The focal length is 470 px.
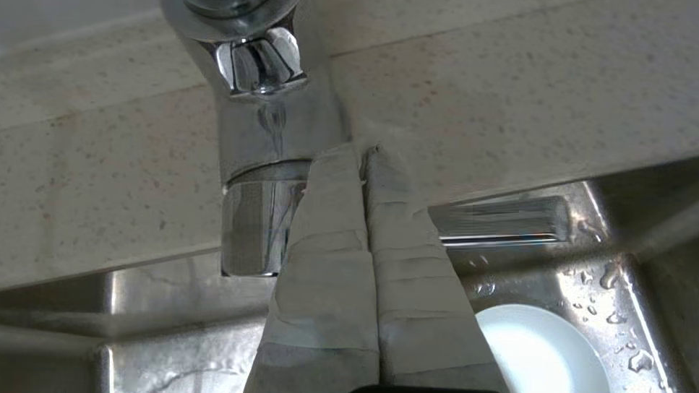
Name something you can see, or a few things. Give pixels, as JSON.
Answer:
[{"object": "faucet", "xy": [253, 110]}]

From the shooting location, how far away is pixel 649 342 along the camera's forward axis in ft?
1.26

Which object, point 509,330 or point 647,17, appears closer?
point 647,17

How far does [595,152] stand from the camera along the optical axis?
22.0 cm

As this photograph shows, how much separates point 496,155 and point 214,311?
0.27 meters

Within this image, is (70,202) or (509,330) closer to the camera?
(70,202)

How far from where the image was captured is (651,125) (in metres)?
0.22

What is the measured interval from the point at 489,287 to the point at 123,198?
0.31m

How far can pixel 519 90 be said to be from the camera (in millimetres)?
228

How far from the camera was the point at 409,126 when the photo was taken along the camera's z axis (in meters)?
0.23

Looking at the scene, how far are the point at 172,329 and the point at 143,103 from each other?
24.6cm

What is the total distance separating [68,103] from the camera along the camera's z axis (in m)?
0.23

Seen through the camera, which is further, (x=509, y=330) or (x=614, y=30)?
(x=509, y=330)

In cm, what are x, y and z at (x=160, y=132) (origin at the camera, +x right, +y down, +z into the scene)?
(-9.8, -3.3, 23.4)

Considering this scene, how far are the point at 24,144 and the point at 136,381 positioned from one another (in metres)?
0.27

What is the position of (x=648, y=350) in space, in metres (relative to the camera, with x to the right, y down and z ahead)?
(0.234, 0.121, 0.383)

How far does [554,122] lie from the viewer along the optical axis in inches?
8.80

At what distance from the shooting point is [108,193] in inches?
8.90
